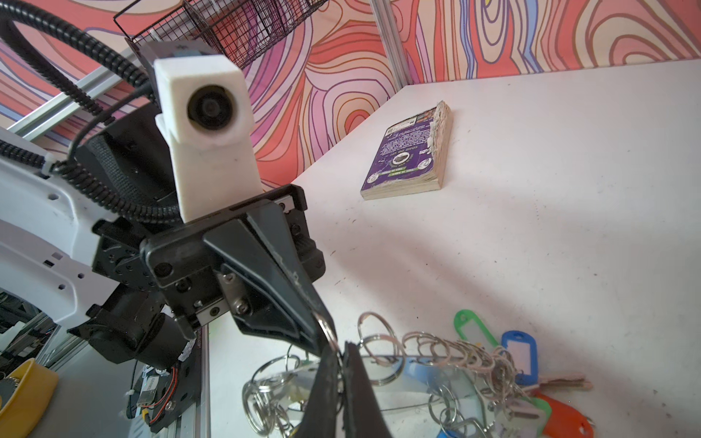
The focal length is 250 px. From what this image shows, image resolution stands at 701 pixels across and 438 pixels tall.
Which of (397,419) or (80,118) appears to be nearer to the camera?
(397,419)

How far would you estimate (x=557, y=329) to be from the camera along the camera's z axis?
0.628 feet

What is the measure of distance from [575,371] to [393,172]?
11.68 inches

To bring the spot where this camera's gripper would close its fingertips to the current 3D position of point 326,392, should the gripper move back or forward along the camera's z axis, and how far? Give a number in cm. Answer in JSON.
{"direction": "back", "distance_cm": 2.6}

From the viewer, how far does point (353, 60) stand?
0.670 m

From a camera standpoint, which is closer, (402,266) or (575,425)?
(575,425)

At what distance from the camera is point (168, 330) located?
0.359 m

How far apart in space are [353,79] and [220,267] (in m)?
0.688

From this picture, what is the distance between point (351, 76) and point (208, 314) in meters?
0.690

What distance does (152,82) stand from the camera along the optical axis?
0.104 metres

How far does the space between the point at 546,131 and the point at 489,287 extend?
24.4 cm

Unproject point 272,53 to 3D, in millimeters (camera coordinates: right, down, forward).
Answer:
(-153, -365, 584)

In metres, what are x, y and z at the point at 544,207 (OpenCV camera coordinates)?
(0.223, -0.010, 0.262)

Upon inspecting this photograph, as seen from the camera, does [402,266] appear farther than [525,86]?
No

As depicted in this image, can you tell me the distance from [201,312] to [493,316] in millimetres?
235

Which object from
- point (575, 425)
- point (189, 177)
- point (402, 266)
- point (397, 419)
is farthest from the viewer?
point (402, 266)

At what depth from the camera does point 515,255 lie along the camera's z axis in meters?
0.245

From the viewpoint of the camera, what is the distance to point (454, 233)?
29.8 centimetres

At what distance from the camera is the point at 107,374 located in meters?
0.457

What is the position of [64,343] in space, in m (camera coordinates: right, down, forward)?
(-0.703, 0.304, 0.633)

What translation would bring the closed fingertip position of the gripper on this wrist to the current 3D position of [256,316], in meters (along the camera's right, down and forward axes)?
(-0.045, 0.003, 0.047)

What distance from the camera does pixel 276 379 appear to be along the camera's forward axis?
96 mm

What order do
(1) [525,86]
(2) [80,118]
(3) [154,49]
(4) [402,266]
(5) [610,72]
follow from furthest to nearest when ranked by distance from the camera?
1. (2) [80,118]
2. (1) [525,86]
3. (5) [610,72]
4. (4) [402,266]
5. (3) [154,49]

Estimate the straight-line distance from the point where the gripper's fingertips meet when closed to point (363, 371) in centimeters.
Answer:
2.1

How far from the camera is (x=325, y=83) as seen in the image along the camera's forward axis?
2.163ft

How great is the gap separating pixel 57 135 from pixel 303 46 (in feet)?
1.750

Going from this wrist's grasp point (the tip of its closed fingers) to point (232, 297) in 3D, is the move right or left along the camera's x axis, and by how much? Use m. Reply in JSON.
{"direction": "left", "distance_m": 0.058}
